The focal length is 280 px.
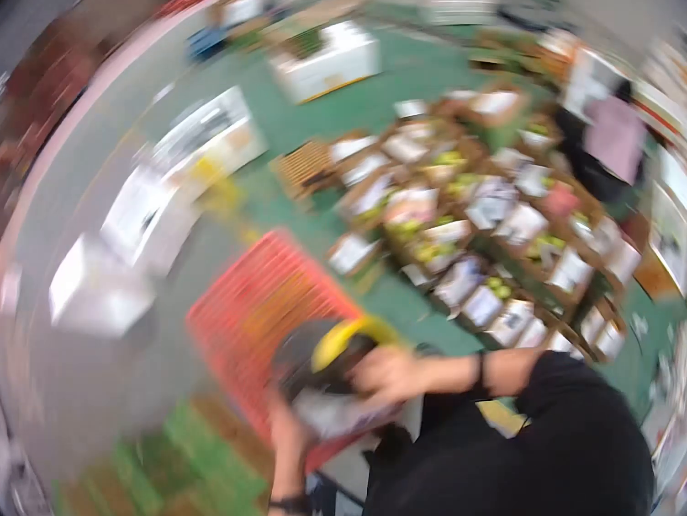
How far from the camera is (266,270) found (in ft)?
2.395

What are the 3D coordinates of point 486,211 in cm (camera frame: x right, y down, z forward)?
(51.4, -16.8, 91.0)

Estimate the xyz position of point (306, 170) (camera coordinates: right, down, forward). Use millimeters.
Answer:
(-176, -418, 1289)

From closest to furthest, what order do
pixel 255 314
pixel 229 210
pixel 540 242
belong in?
pixel 255 314, pixel 540 242, pixel 229 210

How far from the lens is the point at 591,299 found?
0.964 metres

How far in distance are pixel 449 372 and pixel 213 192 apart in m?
1.551

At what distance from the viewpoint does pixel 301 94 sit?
1.672 metres

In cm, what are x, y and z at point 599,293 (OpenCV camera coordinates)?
(135.2, 18.6, 100.7)

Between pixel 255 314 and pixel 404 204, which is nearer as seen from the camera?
pixel 255 314

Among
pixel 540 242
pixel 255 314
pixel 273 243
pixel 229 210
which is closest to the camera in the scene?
pixel 255 314

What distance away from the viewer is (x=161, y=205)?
1279mm

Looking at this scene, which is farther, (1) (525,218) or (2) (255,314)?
(1) (525,218)

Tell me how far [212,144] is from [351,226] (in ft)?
3.128

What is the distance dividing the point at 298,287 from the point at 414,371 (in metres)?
0.407

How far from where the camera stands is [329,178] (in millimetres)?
1318

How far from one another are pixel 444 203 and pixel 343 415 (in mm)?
804

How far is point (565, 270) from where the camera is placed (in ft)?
2.694

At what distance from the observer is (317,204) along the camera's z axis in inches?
54.44

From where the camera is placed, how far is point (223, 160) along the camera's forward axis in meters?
1.454

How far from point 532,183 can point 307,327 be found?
1013 millimetres

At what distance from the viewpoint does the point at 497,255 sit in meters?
0.944

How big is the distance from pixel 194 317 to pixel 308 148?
0.967 meters
